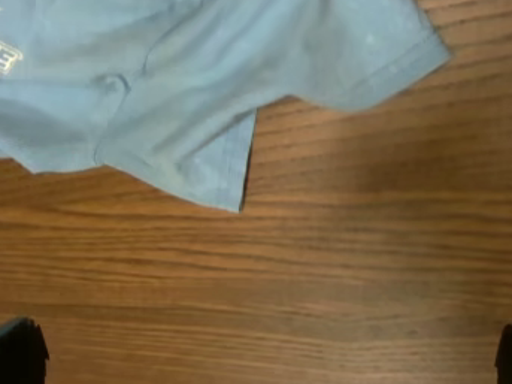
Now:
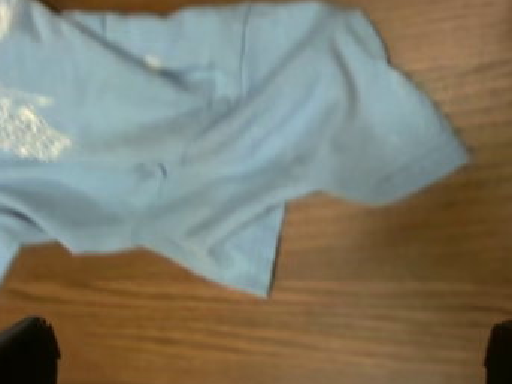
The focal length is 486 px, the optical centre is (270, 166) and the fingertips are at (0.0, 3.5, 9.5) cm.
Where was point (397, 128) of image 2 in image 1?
[373, 27]
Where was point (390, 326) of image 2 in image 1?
[367, 237]
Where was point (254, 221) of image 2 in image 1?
[223, 133]
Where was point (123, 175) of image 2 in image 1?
[81, 90]
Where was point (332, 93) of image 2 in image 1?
out of view
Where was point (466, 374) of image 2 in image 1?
[447, 281]
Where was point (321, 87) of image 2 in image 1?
out of view
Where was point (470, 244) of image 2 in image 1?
[450, 149]
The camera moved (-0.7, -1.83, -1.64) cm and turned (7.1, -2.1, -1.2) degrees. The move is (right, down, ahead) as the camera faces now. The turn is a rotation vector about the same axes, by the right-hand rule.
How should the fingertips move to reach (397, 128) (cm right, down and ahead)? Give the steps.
In image 1: (373, 27)
Lens distortion: small
Corrected for the turn = (373, 27) rotated by (-7.1, 2.1, 1.2) degrees = (391, 92)
Shift in y = 92 − 128 = -36 px
Pixels from centre = 92 − 166 = -74 px
Depth = (focal length × move down − pixels from centre × move ahead) / shift = (486 × (-1.83) − (-74) × (-1.64)) / (-36) = (-889.38 − 121.36) / (-36) = -1010.74 / (-36) = 28.1 cm
Right of the camera = (x − centre x) × depth / focal length = (397 − 270) × 28.1 / 486 = 7.3 cm
Down from the camera = (y − centre y) × depth / focal length = (128 − 166) × 28.1 / 486 = -2.2 cm
From the fingertips = (right, down, depth) − fingertips = (7.3, -2.2, 28.1) − (0.0, 3.5, 9.5) = (7.3, -5.7, 18.6) cm
Is that point where the fingertips would close? no
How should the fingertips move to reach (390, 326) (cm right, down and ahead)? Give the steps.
In image 1: (367, 237)
Lens distortion: small
Corrected for the turn = (367, 237) rotated by (-7.1, 2.1, 1.2) degrees = (386, 303)
Shift in y = 303 − 326 = -23 px
Pixels from centre = 303 − 166 = 137 px
Depth = (focal length × move down − pixels from centre × move ahead) / shift = (486 × (-1.83) − 137 × (-1.64)) / (-23) = (-889.38 − (-224.68)) / (-23) = -664.7 / (-23) = 28.9 cm
Right of the camera = (x − centre x) × depth / focal length = (390 − 270) × 28.9 / 486 = 7.1 cm
Down from the camera = (y − centre y) × depth / focal length = (326 − 166) × 28.9 / 486 = 9.5 cm
From the fingertips = (right, down, depth) − fingertips = (7.1, 9.5, 28.9) − (0.0, 3.5, 9.5) = (7.1, 6.0, 19.4) cm
Is that point where the fingertips would close? no
